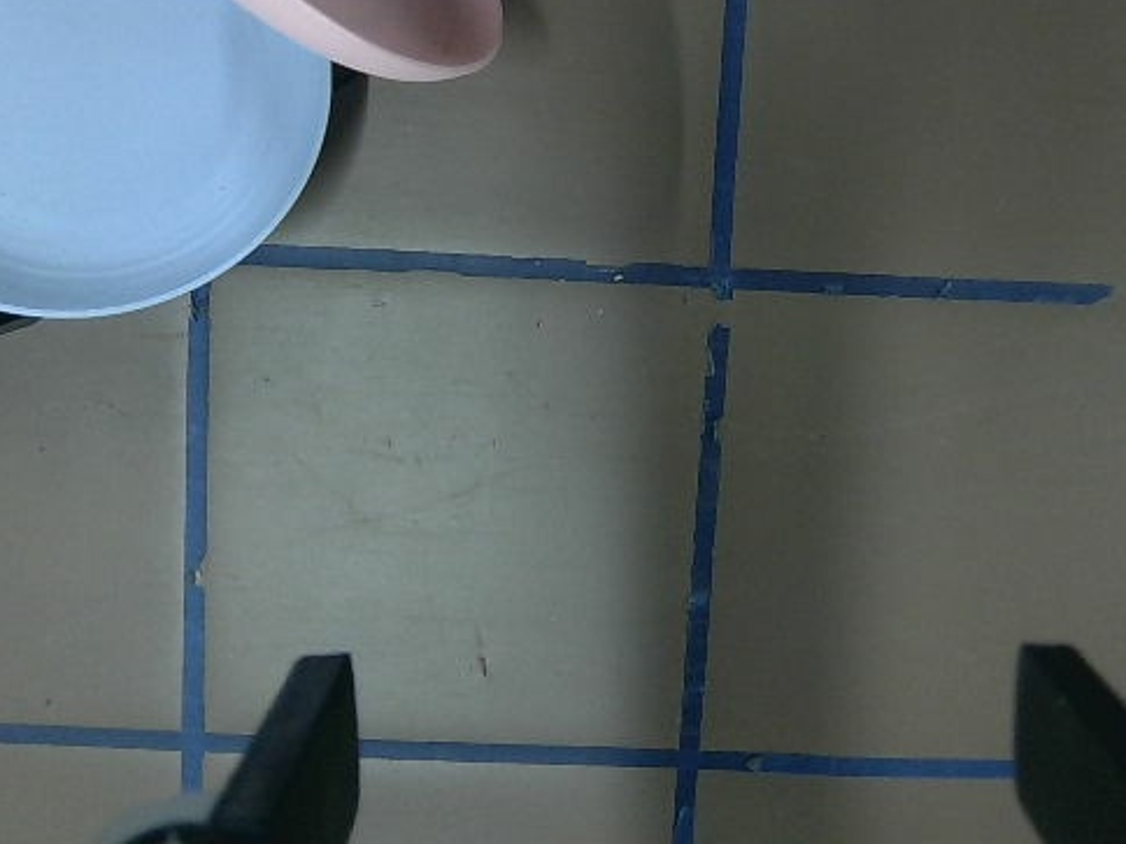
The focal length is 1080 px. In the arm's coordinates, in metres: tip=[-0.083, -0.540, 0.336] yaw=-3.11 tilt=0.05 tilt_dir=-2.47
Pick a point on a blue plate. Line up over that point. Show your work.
Blue plate: pixel (63, 66)
Where the gripper would land: (593, 351)
Error right in the picture ≈ -0.228 m
Error up in the picture ≈ 0.135 m
Picture right, in the arm's axes = (cos(yaw), sin(yaw)) = (cos(-3.11), sin(-3.11)) = (-1.000, -0.032)
Picture up, in the arm's axes = (-sin(yaw), cos(yaw)) = (0.032, -1.000)
Move = error right × picture right + error up × picture up = -0.228 × (-1.000, -0.032) + 0.135 × (0.032, -1.000) = (0.232, -0.128) m
New position = tip + move = (-0.083, -0.540) + (0.232, -0.128) = (0.149, -0.668) m
Distance to move = √(0.232² + (-0.128)²) = 0.265 m
Lined up already (within 0.02 m)? 0.265 ≥ 0.02, so no
